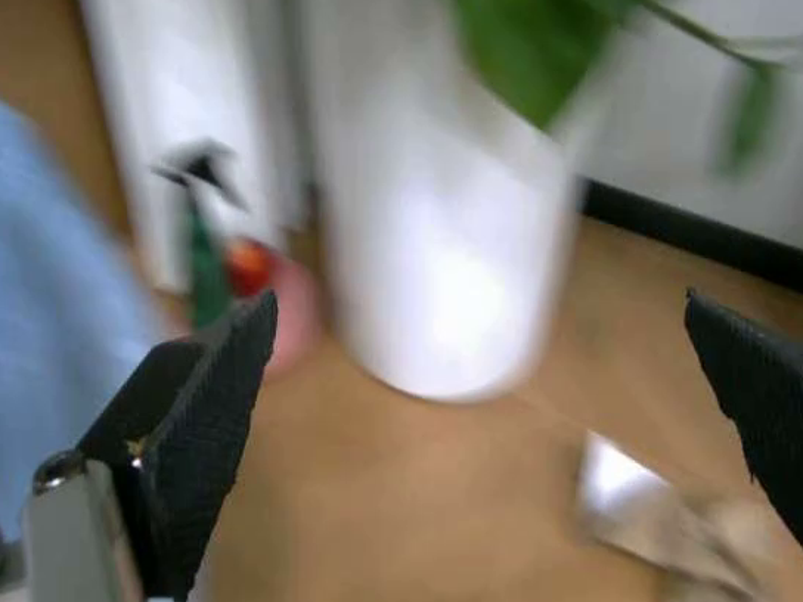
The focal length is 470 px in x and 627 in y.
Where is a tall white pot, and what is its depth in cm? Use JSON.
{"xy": [452, 198], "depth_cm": 50.6}
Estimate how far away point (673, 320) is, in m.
0.791
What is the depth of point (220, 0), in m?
0.602
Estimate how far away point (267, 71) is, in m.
0.711
